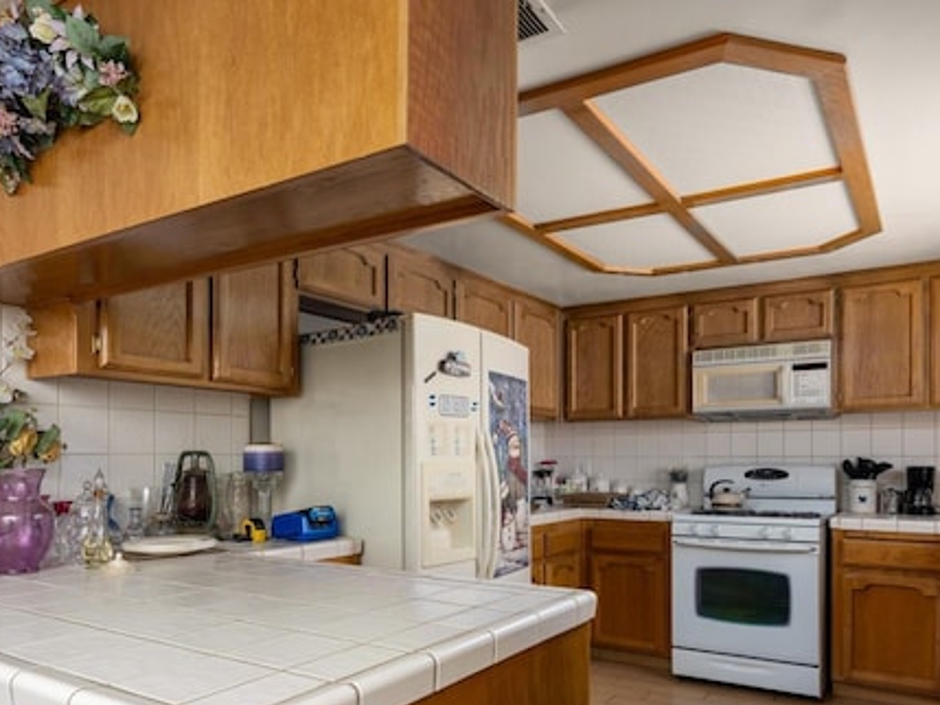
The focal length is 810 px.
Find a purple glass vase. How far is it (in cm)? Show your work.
Position in the image: (16, 522)
Opposite edges: (14, 572), (20, 469)
Size in pixels = √((20 − 14)² + (572 − 469)²) = 103 px
Physical size ≈ 25.5 cm
Depth = focal length × physical size ÷ size in pixels = 810 × 25.5 ÷ 103 = 200.5 cm
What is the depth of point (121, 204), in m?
1.694
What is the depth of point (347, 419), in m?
2.927
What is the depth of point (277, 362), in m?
2.927
